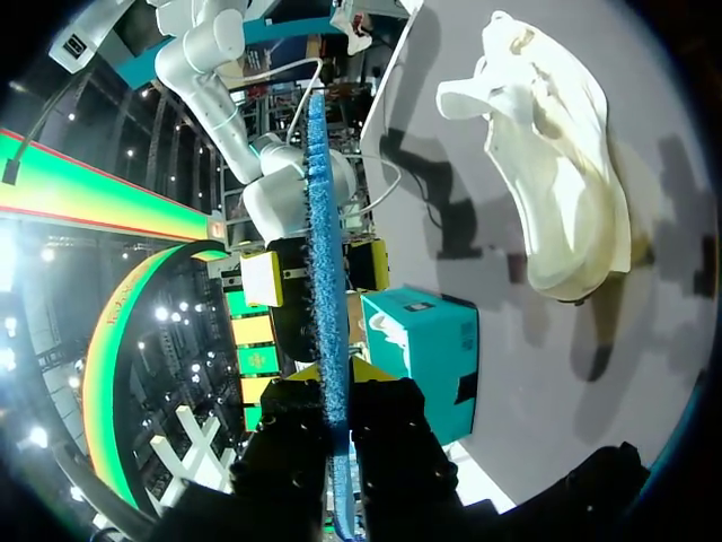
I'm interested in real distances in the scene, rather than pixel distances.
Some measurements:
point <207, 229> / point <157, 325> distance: 10 feet
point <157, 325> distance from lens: 14 feet
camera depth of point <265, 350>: 24 feet
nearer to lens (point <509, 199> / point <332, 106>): Point <509, 199>
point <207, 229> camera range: 19 feet
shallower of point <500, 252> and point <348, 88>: Point <500, 252>
